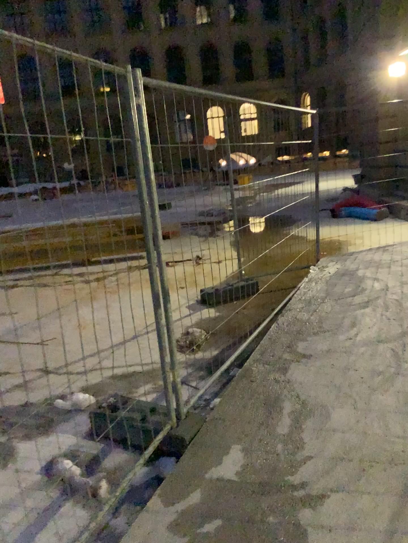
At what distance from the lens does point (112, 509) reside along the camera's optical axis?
1987 mm

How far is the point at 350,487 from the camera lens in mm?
1937

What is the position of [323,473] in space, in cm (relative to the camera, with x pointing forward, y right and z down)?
(204, 54, 94)

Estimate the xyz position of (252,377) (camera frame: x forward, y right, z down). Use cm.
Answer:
(294, 32, 73)

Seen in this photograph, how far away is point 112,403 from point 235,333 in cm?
102

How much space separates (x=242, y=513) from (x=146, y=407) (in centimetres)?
96

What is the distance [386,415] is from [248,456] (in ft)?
2.52

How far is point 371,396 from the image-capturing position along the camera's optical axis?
2.55 m

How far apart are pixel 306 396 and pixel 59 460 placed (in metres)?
1.39

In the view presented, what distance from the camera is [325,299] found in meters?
4.13

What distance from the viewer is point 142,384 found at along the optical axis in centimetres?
326

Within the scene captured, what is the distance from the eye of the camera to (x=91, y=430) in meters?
2.62

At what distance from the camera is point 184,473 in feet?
7.08

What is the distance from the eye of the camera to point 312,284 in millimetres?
4574

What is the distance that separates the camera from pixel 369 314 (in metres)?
3.65

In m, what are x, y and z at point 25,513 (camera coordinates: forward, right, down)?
(2.06, -0.81, 1.13)
